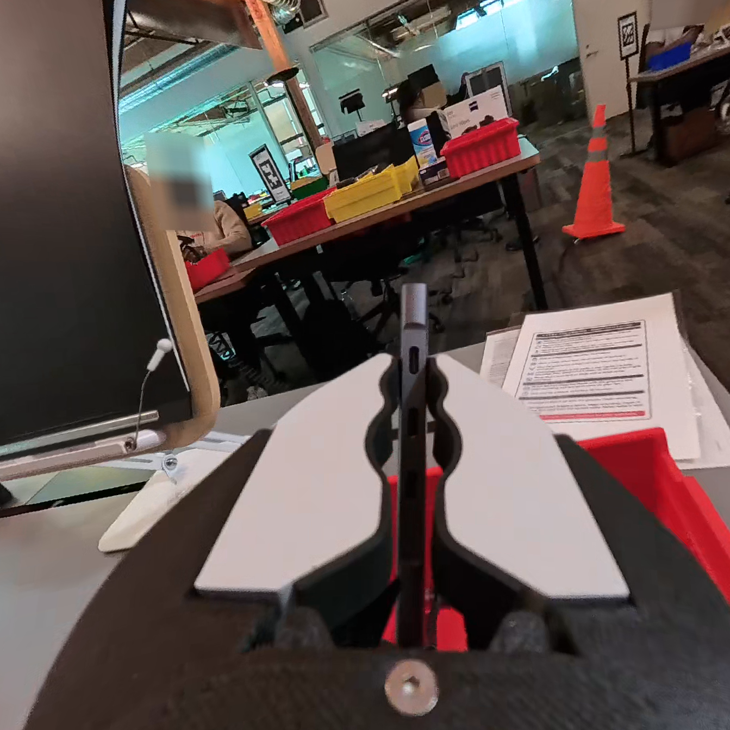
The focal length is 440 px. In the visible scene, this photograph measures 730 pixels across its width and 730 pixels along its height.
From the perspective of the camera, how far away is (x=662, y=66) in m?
3.20

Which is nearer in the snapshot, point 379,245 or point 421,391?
point 421,391

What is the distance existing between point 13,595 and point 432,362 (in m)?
0.63

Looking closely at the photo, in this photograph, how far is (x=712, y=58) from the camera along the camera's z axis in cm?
304.9

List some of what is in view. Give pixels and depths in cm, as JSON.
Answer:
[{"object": "dark screen", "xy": [23, 202], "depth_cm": 43.1}, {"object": "orange cone", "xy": [593, 179], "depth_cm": 251.8}, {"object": "red bin", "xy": [683, 512], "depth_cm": 18.6}]

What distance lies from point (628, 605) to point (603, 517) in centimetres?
1.6

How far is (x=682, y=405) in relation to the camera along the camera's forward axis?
0.34 m

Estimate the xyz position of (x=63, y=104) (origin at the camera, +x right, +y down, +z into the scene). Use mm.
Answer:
(-243, -213, 407)

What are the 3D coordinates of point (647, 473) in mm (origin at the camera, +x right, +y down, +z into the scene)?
(154, 59, 217)

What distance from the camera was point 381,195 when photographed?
1663 mm

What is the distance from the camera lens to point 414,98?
354.4cm

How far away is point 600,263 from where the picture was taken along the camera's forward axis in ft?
7.67

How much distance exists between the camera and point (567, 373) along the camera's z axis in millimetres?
449

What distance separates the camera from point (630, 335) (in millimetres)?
459

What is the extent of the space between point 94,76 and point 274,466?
17.18 inches

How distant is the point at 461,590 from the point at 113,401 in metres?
0.40

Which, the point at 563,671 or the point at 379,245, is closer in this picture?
the point at 563,671

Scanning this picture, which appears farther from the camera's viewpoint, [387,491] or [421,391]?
[421,391]
